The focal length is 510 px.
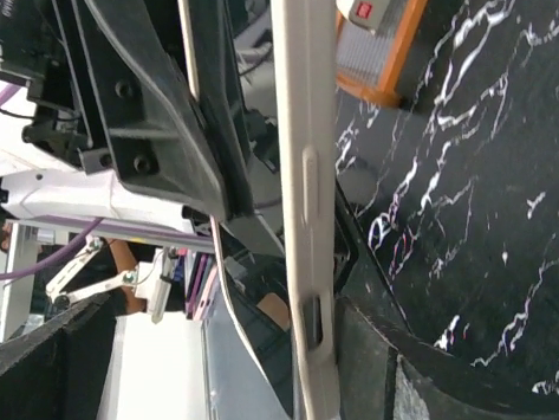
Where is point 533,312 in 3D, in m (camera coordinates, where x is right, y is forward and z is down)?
(0.136, 0.280, 0.056)

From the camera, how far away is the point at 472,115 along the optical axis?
0.364 meters

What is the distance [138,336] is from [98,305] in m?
1.653

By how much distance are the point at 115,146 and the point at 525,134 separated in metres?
0.238

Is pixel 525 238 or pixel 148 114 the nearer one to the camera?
pixel 148 114

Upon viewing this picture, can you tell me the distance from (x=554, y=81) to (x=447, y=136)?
0.094 metres

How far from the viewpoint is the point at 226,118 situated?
162 millimetres

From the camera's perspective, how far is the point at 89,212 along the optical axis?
1.691ft

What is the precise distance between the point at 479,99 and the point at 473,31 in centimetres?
5.7

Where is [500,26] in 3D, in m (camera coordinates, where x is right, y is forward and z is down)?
(0.145, 0.353, -0.120)

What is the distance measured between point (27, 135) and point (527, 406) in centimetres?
35.2

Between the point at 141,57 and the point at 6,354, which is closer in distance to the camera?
the point at 6,354

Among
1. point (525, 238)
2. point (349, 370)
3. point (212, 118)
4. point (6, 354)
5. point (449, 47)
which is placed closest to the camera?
point (6, 354)

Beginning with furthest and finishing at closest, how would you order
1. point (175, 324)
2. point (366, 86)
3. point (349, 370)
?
point (175, 324) > point (366, 86) > point (349, 370)

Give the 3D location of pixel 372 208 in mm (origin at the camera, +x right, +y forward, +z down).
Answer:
(84, 473, 0)

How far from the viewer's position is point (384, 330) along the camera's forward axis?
10.9 centimetres

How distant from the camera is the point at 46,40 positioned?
0.249m

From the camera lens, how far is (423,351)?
96mm

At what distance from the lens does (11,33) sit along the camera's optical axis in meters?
0.241

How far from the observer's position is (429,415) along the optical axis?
7.2 cm

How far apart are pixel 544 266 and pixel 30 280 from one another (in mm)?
1118

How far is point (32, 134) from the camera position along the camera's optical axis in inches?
13.45

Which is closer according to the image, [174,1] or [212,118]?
[212,118]
